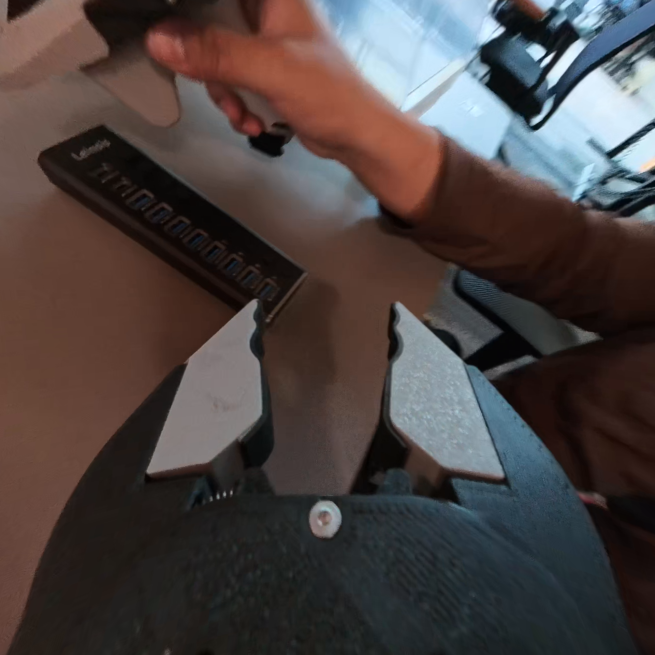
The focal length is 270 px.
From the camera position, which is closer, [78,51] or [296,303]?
[78,51]

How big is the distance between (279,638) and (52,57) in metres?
0.224

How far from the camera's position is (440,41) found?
1.139ft

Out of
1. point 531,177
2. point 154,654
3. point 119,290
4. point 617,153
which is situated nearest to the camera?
point 154,654

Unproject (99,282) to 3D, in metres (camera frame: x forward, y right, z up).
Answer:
(0.170, -0.141, 0.028)

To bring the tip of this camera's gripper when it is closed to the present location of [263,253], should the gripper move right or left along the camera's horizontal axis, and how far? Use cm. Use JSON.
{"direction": "left", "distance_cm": 4.4}

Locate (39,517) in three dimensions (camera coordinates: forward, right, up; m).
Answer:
(0.127, -0.133, -0.088)

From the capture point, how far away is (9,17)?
150mm

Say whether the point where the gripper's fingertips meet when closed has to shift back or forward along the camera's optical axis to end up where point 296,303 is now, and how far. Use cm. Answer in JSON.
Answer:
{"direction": "forward", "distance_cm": 5.9}

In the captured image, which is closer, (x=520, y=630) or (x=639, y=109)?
(x=520, y=630)

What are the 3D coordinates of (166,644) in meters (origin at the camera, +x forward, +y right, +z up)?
(0.037, -0.022, -0.043)

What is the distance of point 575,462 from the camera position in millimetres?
227

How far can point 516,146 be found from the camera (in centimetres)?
222.3

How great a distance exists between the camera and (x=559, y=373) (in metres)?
0.278

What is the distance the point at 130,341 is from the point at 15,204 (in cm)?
11.2

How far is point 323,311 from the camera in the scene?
216 mm

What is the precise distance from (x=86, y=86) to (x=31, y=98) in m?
0.038

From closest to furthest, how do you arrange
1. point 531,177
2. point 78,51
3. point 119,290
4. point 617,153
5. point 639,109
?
1. point 78,51
2. point 119,290
3. point 531,177
4. point 617,153
5. point 639,109

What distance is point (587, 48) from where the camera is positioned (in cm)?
145.2

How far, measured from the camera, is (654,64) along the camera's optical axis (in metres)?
3.969

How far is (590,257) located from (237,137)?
341 mm

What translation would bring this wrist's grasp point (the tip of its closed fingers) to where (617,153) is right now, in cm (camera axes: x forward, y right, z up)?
(258.4, 288.6, 171.9)

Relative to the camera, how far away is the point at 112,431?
14.7cm

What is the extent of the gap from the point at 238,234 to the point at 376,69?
7.20 inches

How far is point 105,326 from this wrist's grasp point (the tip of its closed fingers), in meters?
0.132

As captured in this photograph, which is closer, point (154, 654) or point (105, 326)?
point (154, 654)

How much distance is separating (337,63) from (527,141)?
3103 mm
